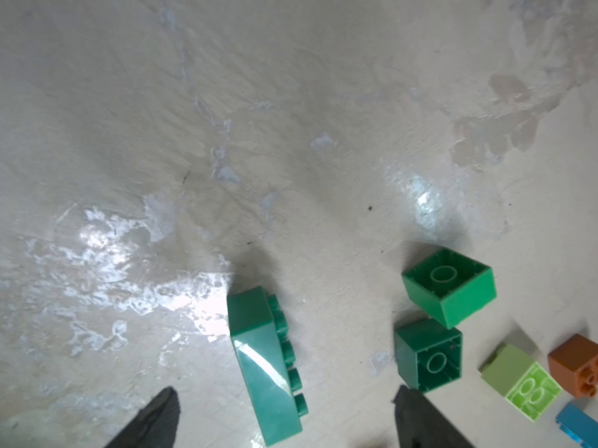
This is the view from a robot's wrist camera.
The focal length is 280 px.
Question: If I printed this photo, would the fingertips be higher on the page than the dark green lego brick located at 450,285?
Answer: no

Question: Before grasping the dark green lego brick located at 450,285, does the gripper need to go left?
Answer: no

